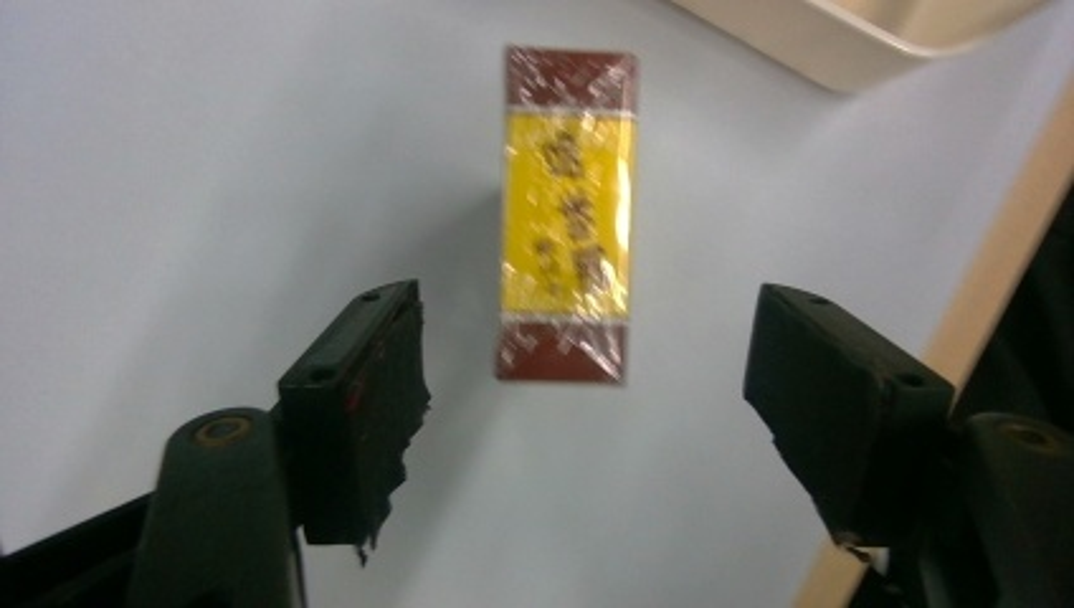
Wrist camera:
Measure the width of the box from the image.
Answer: 0.022 m
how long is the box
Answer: It comes to about 0.058 m.
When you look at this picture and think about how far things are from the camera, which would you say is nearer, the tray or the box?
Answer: The box is closer to the camera.
